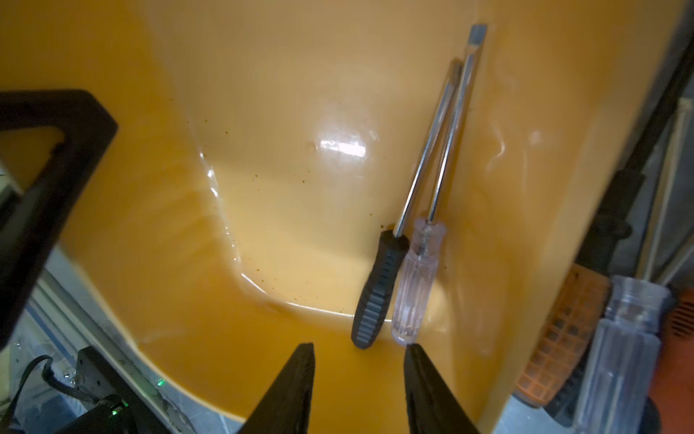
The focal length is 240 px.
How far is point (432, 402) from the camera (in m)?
0.065
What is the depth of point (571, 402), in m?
0.112
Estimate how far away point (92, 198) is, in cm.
9.9
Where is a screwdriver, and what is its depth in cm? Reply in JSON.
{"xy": [394, 243], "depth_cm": 12.1}
